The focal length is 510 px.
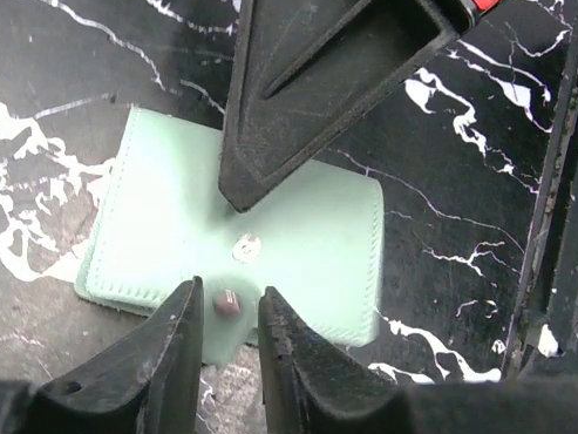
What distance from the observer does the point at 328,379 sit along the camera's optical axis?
0.268 feet

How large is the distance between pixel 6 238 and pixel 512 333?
0.223m

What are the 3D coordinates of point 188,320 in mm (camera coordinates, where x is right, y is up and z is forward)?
(-24, -24, 117)

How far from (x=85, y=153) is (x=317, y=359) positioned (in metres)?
0.143

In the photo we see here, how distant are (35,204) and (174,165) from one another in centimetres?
5.4

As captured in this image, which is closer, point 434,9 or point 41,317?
point 434,9

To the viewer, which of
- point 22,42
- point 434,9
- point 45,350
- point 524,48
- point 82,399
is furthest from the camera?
point 524,48

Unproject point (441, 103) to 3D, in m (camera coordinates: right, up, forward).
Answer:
(0.076, 0.057, 0.265)

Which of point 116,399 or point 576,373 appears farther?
point 576,373

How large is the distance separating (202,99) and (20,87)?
73mm

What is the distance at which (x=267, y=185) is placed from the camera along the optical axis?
158 millimetres

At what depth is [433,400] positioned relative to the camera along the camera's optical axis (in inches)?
1.34

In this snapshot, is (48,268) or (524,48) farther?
(524,48)

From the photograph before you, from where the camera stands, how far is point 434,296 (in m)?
0.233

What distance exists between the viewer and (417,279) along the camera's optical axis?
23.3cm

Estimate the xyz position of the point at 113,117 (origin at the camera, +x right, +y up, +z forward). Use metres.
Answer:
(-0.072, 0.040, 0.202)

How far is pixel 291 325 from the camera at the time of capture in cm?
11.1

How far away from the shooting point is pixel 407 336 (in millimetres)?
223

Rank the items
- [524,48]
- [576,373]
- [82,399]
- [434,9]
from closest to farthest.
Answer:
[82,399]
[434,9]
[576,373]
[524,48]

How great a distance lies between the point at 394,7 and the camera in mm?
150

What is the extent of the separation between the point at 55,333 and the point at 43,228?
3.9 centimetres

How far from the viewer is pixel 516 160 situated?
0.273 m

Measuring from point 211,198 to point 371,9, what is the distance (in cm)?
8.3
